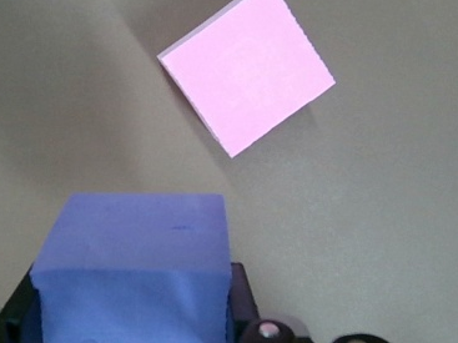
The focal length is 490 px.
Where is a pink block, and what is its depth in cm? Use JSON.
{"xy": [247, 66], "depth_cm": 23.1}
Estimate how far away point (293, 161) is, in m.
0.300
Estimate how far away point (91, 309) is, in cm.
13.6
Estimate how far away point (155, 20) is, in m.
0.283
